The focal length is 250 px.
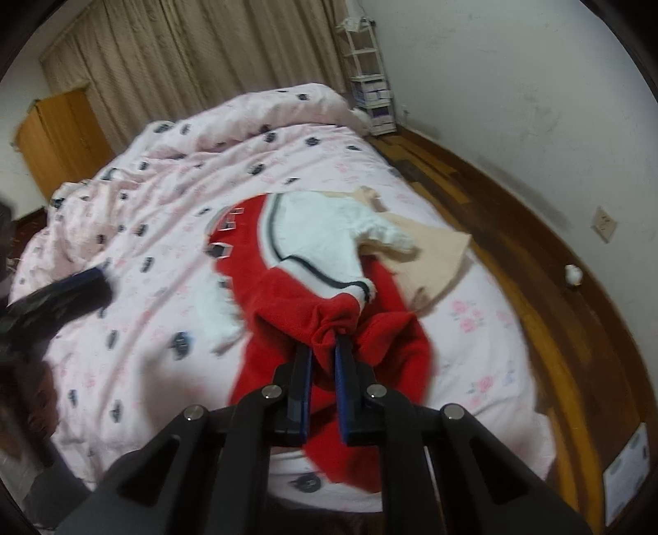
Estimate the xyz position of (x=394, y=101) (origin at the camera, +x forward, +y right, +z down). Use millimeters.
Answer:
(1244, 440, -1086)

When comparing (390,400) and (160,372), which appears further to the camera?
(160,372)

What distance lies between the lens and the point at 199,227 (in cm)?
37.5

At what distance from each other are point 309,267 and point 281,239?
0.202 ft

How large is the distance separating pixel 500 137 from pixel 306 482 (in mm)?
1076

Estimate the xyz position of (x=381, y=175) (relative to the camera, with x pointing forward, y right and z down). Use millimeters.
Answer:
(341, 85, -148)

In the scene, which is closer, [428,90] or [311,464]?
[311,464]

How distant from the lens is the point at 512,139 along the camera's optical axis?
0.604m

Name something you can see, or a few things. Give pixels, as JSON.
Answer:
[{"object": "beige pleated curtains", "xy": [184, 61]}]

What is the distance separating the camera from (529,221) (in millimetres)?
659

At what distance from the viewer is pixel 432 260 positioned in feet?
0.604

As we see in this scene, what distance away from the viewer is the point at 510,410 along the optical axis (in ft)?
0.396

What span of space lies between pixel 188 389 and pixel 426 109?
1427 mm

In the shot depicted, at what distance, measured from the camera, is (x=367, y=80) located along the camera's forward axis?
1140 mm

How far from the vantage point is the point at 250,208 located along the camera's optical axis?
0.261 meters

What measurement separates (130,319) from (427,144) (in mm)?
1414

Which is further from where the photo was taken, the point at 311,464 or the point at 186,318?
the point at 186,318

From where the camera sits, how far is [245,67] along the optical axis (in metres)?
1.321
